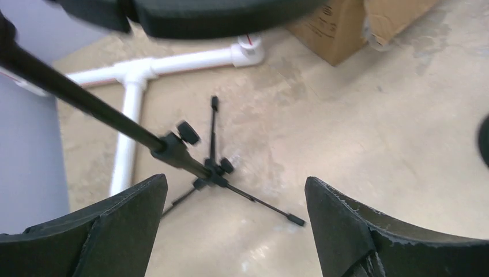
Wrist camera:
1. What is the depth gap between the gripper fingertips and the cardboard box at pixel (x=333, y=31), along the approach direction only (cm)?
22.2 cm
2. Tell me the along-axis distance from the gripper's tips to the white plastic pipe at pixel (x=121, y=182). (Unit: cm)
10.1 cm
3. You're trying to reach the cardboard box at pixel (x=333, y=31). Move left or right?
right
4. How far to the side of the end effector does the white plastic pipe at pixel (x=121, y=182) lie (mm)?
left 164 mm
